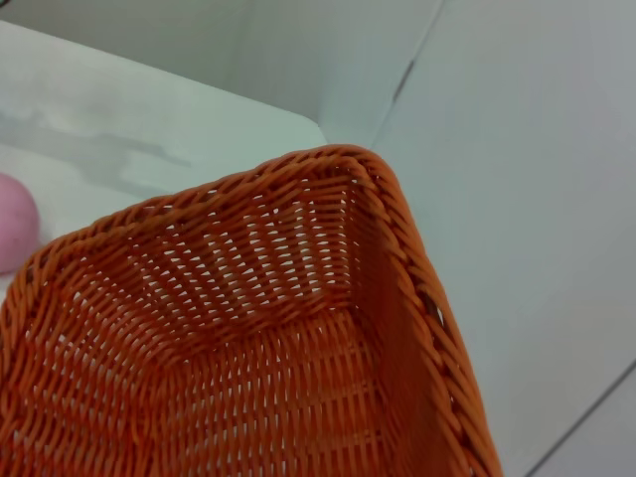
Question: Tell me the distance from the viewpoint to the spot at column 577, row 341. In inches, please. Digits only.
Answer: 12.9

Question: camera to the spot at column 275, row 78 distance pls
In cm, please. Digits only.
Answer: 78.5

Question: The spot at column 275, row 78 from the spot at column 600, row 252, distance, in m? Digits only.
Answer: 0.556

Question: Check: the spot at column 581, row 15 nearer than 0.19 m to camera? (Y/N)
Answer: N

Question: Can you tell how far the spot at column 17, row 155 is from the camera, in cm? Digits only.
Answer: 48.5

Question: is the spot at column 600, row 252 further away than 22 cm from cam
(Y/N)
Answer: Y

